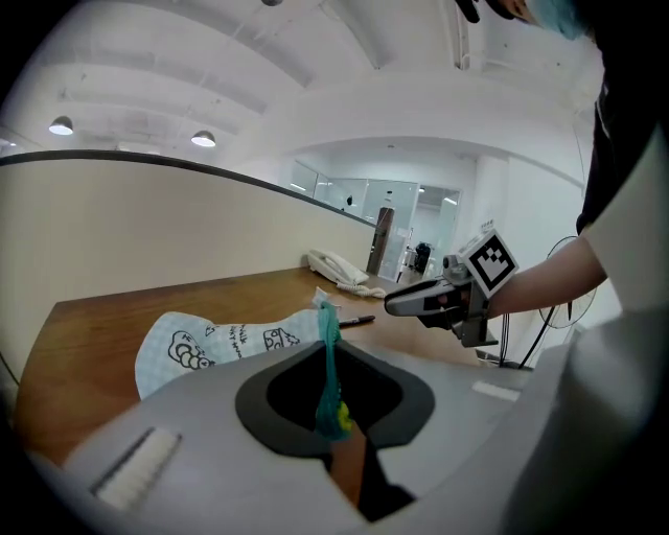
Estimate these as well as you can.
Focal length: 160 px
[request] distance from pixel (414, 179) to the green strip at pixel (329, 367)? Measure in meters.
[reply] 4.100 m
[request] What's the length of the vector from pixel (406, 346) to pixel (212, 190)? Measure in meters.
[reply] 0.524 m
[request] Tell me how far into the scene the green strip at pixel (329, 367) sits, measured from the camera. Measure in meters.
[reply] 0.099 m
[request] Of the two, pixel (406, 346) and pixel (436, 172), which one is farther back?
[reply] pixel (436, 172)
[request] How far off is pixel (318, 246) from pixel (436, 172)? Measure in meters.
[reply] 3.726 m
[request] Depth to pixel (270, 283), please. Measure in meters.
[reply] 0.413 m
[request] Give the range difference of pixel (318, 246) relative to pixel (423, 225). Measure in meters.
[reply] -2.877 m
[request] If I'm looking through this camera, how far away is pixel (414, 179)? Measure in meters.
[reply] 3.103 m
